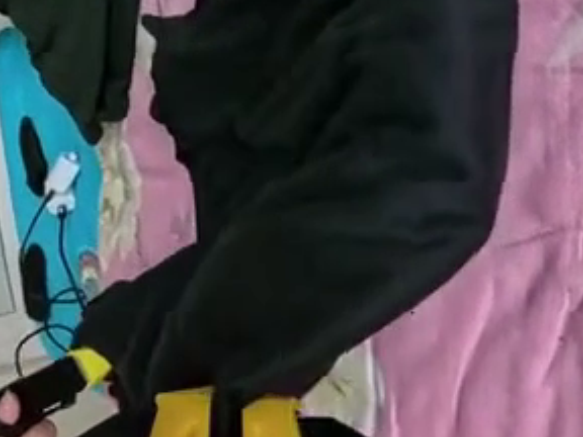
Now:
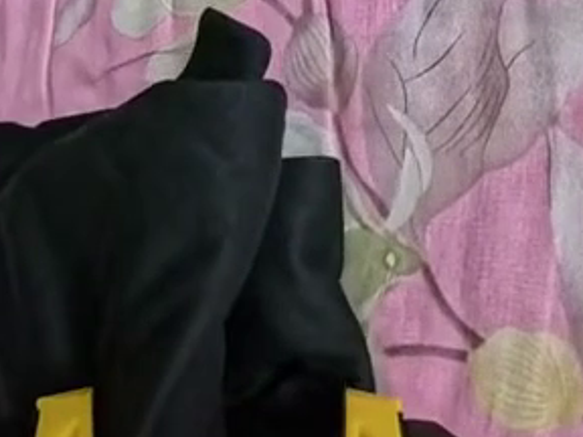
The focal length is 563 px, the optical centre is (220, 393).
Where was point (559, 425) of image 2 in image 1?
out of view
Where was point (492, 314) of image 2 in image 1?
out of view
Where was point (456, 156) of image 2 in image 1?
out of view
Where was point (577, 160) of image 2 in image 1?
out of view
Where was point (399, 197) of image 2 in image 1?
out of view
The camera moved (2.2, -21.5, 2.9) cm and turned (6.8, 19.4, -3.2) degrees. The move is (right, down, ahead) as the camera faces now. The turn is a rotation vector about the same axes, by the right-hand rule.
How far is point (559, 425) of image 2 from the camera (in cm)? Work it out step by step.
Same point in image 1: out of view, so can't triangulate
Depth ≈ 17.9 cm
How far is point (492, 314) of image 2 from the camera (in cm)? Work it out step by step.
Same point in image 1: out of view, so can't triangulate
Depth ≈ 18.8 cm
